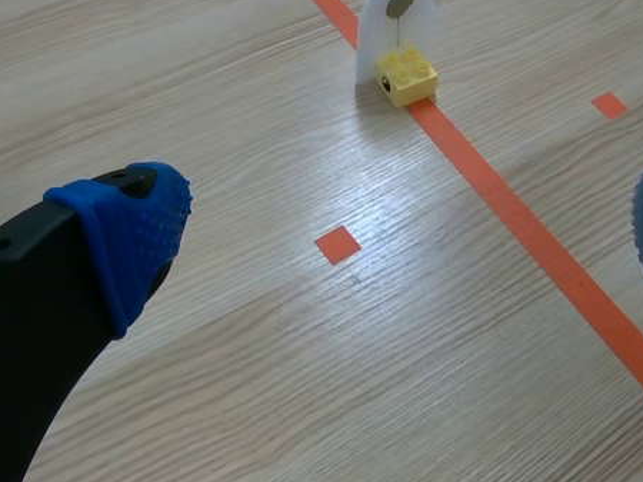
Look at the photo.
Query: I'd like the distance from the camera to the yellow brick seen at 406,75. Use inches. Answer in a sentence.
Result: Seen from the camera, the yellow brick seen at 406,75 lies at a depth of 15.0in.
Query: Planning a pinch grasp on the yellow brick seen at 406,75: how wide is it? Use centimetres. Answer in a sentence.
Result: The real width of the yellow brick seen at 406,75 is roughly 3.6cm.
